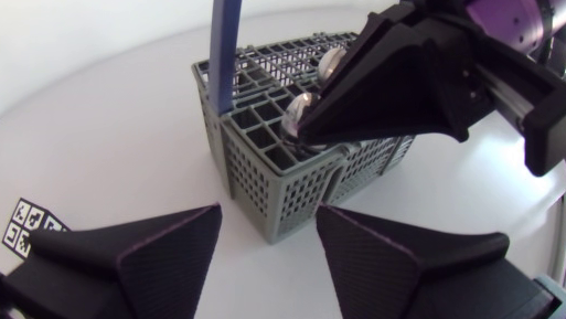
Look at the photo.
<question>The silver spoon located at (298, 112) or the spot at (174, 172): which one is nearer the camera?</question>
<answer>The silver spoon located at (298, 112).</answer>
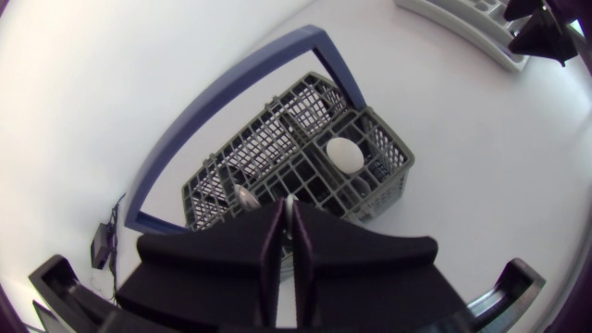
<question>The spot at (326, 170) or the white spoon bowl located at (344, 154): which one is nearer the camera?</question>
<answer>The white spoon bowl located at (344, 154).</answer>
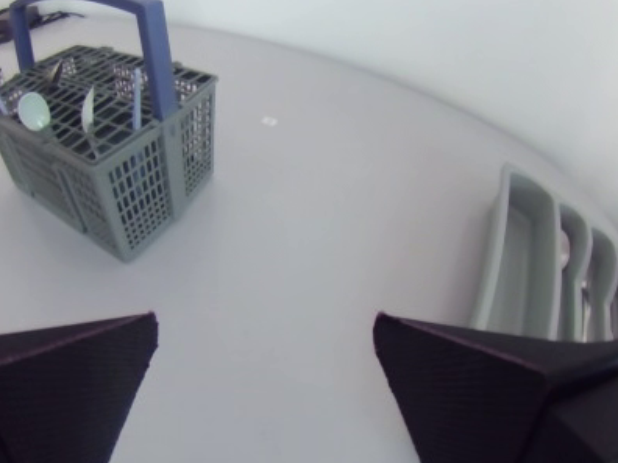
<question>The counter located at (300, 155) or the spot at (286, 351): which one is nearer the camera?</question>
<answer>The spot at (286, 351).</answer>
